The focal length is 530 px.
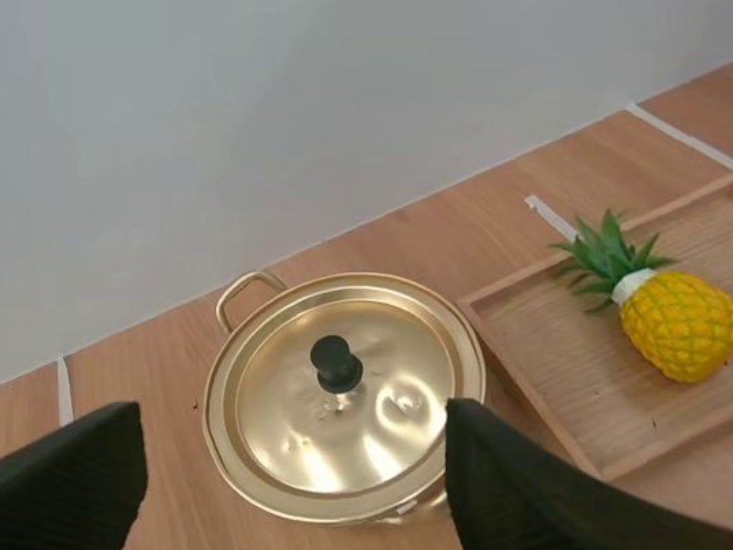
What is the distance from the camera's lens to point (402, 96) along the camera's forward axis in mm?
448

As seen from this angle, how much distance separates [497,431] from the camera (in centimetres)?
9.5

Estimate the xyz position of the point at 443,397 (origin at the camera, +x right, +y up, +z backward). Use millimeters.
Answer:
(43, -69, -298)

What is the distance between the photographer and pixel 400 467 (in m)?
0.275

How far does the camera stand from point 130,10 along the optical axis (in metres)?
0.328

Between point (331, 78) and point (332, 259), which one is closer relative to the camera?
point (331, 78)

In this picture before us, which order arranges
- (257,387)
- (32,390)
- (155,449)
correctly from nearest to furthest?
(257,387), (155,449), (32,390)

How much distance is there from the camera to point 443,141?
0.496 metres

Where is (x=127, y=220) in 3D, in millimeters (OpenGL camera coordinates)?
(-189, 43, -417)

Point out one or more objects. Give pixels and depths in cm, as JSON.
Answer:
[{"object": "lid", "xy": [382, 402], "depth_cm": 29.8}]

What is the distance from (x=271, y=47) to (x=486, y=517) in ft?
1.189

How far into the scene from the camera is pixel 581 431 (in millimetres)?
333

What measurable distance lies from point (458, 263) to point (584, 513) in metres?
0.400

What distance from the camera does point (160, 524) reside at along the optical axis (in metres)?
0.349

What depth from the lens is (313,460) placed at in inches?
11.24

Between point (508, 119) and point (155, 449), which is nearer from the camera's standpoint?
point (155, 449)

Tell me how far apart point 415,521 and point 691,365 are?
188mm

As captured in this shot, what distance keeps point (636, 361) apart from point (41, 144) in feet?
1.403
